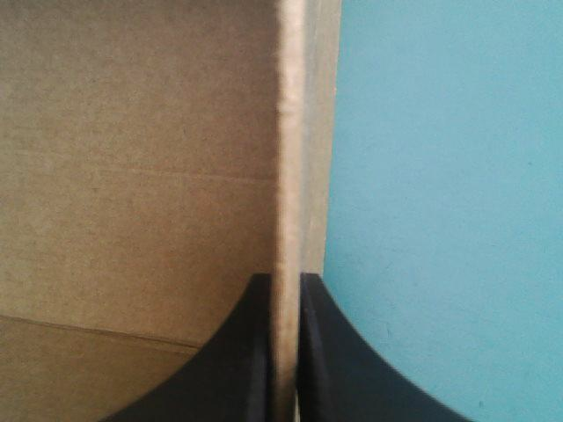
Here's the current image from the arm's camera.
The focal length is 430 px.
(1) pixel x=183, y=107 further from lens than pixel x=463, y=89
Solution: nope
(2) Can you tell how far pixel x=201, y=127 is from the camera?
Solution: 18.3 cm
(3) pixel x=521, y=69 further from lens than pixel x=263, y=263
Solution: yep
